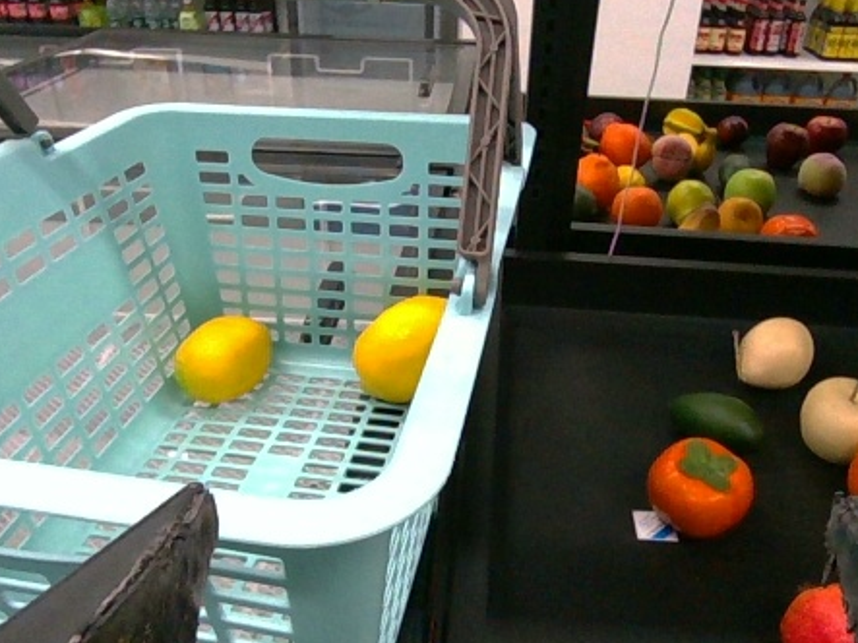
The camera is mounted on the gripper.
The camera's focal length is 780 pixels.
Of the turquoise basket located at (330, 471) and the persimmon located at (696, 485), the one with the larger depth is the persimmon.
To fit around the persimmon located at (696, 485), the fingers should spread 0.084 meters.
